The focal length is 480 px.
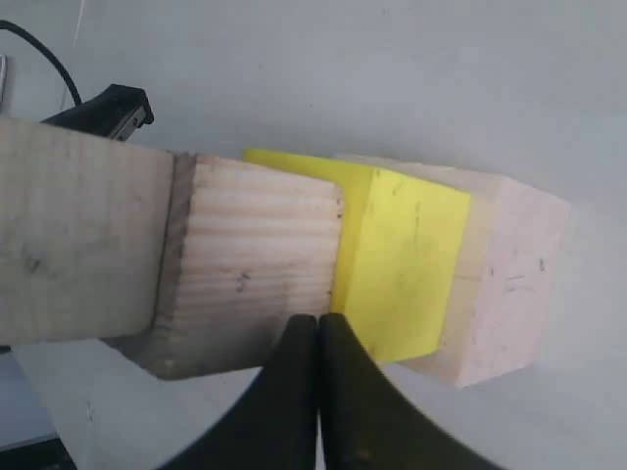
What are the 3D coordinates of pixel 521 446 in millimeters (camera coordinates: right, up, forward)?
(99, -108, 229)

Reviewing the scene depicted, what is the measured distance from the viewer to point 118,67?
0.594 m

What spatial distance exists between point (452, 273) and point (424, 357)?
3.4cm

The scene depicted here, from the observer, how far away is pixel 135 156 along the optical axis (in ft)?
0.326

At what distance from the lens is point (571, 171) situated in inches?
8.96

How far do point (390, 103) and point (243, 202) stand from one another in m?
0.216

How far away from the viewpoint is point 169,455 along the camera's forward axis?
1.409 feet

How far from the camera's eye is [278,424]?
7.2 cm

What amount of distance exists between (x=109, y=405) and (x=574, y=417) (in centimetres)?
46.0

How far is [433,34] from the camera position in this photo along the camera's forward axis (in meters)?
0.289

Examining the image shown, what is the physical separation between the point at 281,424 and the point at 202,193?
5.0cm

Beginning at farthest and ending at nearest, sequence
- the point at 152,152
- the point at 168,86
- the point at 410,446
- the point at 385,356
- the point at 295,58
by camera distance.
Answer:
the point at 168,86
the point at 295,58
the point at 385,356
the point at 152,152
the point at 410,446

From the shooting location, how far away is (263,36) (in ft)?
1.321

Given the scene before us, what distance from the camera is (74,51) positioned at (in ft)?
2.305

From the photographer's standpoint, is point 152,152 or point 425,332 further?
point 425,332

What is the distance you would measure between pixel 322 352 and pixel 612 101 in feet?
0.643

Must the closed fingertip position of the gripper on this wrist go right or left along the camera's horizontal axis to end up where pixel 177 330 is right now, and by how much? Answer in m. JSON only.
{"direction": "left", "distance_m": 0.030}

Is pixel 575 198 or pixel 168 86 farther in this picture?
pixel 168 86

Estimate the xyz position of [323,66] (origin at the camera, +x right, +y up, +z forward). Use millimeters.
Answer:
(9, 108, 350)

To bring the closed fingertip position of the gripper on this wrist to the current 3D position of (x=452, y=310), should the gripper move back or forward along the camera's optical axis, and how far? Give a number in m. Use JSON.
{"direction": "forward", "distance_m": 0.056}

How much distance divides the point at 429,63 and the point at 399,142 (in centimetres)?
4.9

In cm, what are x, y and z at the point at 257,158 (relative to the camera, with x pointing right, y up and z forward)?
(-1.9, 2.0, 16.9)

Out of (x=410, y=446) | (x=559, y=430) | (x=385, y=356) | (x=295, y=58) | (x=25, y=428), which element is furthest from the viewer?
(x=25, y=428)

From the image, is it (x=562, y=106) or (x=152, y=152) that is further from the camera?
(x=562, y=106)

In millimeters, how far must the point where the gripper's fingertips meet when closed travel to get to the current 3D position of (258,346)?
15

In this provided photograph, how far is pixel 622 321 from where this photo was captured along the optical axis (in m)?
0.207

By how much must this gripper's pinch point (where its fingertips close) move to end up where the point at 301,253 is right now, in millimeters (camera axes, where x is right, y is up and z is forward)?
(-4, 24, 5)
